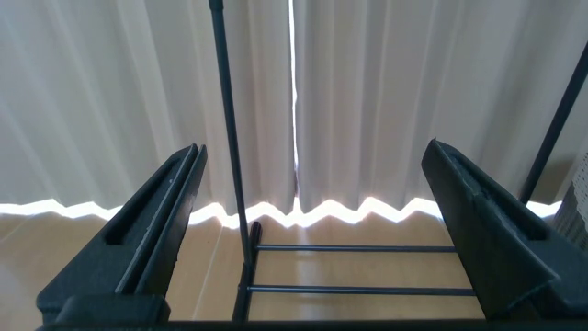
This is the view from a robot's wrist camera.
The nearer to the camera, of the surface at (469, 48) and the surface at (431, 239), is the surface at (469, 48).
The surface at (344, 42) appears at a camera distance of 32.6 in.
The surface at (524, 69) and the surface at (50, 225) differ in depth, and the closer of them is the surface at (524, 69).
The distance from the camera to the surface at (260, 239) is 41.2 in.
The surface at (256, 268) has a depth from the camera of 37.4 in.
